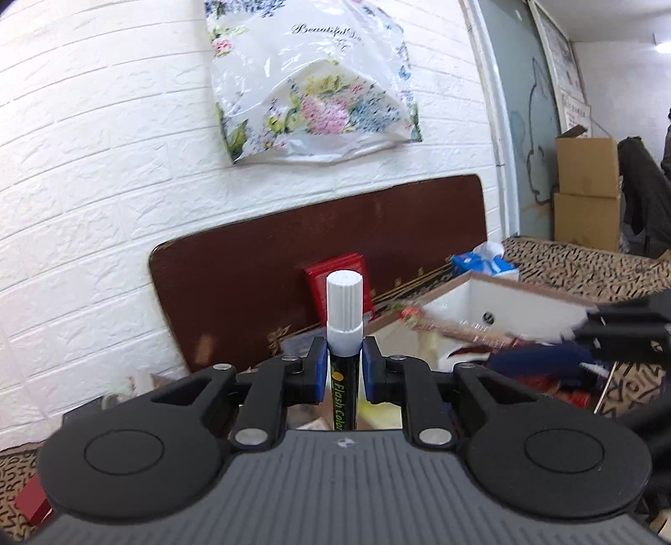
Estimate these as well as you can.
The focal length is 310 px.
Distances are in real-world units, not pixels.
(1) Can you estimate how far the spot at pixel (490,379) is from the spot at pixel (517,257)? Round it.
Solution: approximately 73 centimetres
(2) Estimate depth: the white-capped marker. Round it. Answer "none" if you can't see it.
Solution: approximately 13 centimetres
(3) Which is closer to where the photo was taken from, the spot at pixel (535,253) or the spot at pixel (518,86)?
Solution: the spot at pixel (535,253)
